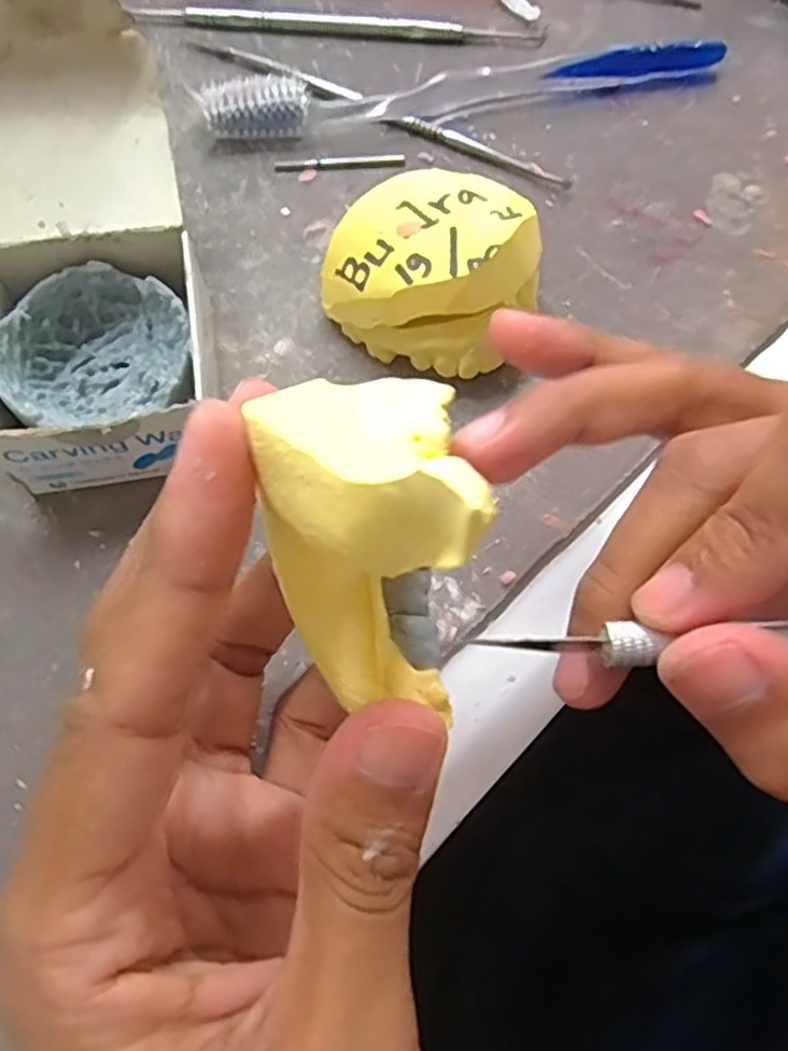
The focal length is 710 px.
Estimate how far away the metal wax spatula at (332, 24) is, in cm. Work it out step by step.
Edges: (126, 11), (544, 38)
Real size across the view ~ 15.4 cm
Apparent size = sqrt((544 - 126)**2 + (38 - 11)**2) = 419 px
Distance from the camera = focal length * real size / apparent size = 710 * 15.4 / 419 = 26.1 cm
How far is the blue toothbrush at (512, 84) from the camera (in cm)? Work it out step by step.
Edges: (200, 114), (715, 70)
Real size across the view ~ 18.2 cm
Apparent size = sqrt((715 - 200)**2 + (114 - 70)**2) = 517 px
Distance from the camera = focal length * real size / apparent size = 710 * 18.2 / 517 = 25.0 cm
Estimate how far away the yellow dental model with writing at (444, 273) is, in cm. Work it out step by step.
Edges: (320, 273), (539, 273)
Real size across the view ~ 6.4 cm
Apparent size = 539 - 320 = 219 px
Distance from the camera = focal length * real size / apparent size = 710 * 6.4 / 219 = 20.7 cm
